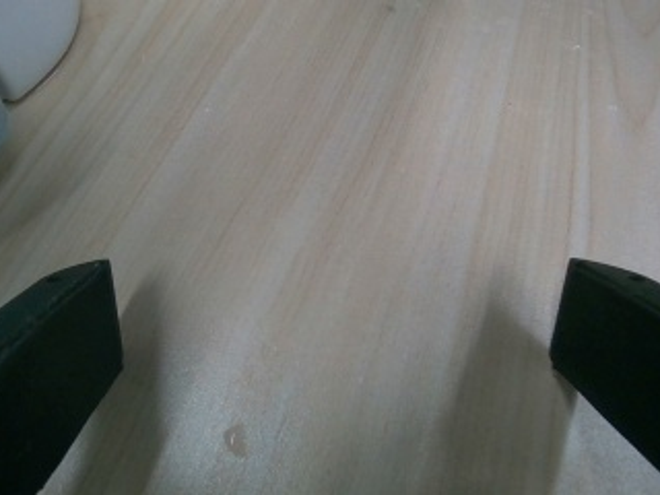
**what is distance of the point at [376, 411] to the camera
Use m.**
0.094 metres.

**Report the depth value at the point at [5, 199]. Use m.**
0.108 metres.

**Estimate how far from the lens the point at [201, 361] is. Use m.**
0.095 metres.

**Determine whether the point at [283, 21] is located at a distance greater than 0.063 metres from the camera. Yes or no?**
Yes.

